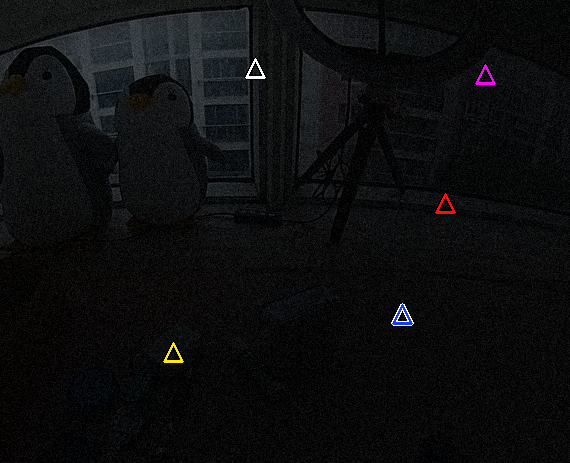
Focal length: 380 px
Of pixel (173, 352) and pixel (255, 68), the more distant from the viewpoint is pixel (255, 68).
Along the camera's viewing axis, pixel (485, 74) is 57 centimetres out.
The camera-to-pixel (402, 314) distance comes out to 41 centimetres.
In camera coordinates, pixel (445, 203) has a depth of 65 centimetres.
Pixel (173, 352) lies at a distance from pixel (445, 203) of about 54 centimetres.
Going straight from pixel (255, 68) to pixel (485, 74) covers 39 centimetres.
